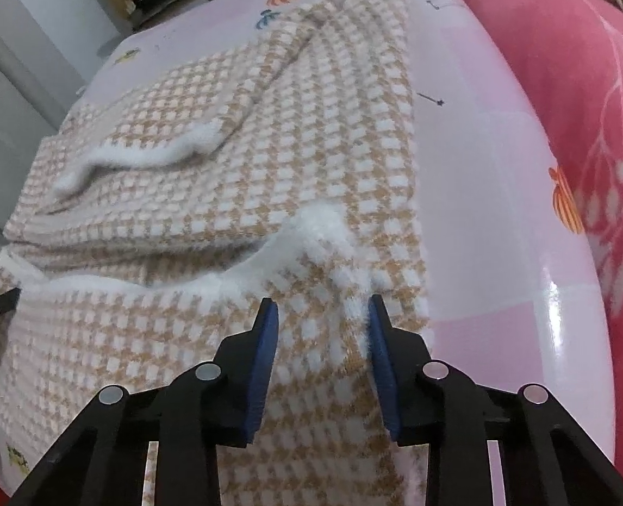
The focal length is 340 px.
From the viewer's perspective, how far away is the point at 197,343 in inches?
5.39

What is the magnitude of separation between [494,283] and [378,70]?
0.114 meters

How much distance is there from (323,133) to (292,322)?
3.42 inches

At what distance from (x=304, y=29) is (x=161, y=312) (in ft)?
0.628

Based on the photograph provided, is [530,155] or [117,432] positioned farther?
[530,155]

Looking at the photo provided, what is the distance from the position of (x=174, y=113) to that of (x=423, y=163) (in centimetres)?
16.0

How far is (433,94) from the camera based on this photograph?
162 mm

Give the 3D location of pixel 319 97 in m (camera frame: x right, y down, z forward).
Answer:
(0.004, -0.081, 0.163)

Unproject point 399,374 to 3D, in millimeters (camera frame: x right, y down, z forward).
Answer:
(22, 31, 79)

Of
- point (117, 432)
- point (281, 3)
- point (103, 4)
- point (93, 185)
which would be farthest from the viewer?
point (103, 4)

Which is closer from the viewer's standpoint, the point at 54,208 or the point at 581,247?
the point at 581,247

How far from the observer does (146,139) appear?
0.634ft

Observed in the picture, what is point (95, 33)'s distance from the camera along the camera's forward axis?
1171 millimetres

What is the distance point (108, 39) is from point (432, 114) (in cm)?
188.7

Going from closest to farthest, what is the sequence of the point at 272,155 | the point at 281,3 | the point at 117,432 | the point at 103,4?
1. the point at 117,432
2. the point at 272,155
3. the point at 281,3
4. the point at 103,4

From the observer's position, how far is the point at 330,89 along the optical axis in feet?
0.529

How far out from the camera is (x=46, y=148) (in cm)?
26.9

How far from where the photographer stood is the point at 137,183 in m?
0.184

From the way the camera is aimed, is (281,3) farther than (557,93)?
Yes

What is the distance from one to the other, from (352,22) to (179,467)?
0.737ft

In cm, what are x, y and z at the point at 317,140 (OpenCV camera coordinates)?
(0.2, -5.2, 15.1)

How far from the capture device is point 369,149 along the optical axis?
136mm

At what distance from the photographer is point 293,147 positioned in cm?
15.5
